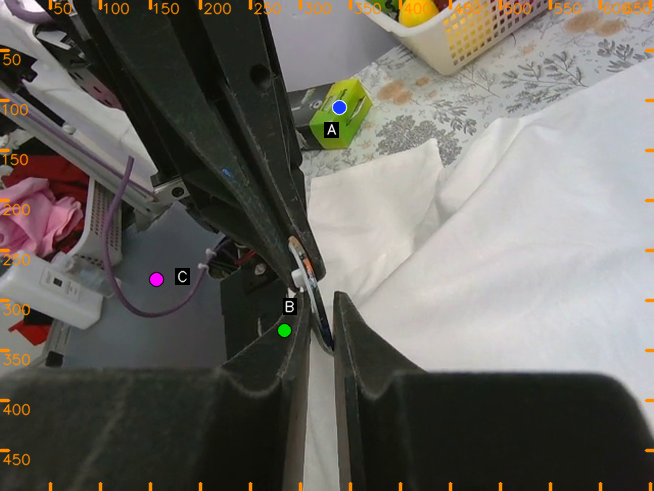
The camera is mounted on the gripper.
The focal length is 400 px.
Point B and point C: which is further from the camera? Point C.
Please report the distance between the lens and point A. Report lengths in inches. 23.3 inches.
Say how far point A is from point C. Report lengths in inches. 16.8 inches.
